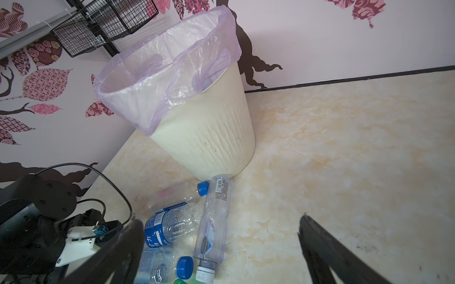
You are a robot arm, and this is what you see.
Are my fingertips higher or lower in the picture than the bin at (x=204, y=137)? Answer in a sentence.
The fingertips are lower in the picture.
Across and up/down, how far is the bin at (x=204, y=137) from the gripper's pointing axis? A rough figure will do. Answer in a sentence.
The alignment correction needed for the bin at (x=204, y=137) in the tool frame is 3 cm to the left and 5 cm down.
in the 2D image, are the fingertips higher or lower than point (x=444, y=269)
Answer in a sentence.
In the 2D image, the fingertips appear higher than point (x=444, y=269).
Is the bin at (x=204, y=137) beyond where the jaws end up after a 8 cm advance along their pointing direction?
Yes.
